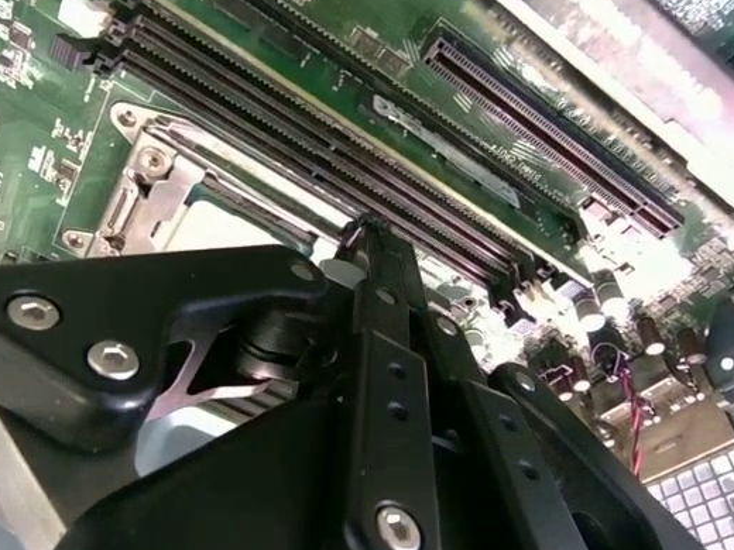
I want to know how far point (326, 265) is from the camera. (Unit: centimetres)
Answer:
13.2 centimetres.
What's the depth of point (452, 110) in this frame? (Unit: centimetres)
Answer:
15.6 centimetres.
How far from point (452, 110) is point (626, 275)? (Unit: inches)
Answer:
3.3 inches.
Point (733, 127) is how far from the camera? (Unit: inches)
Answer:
3.2 inches.
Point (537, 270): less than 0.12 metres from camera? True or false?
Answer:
False.
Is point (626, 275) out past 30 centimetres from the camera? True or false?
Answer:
False.
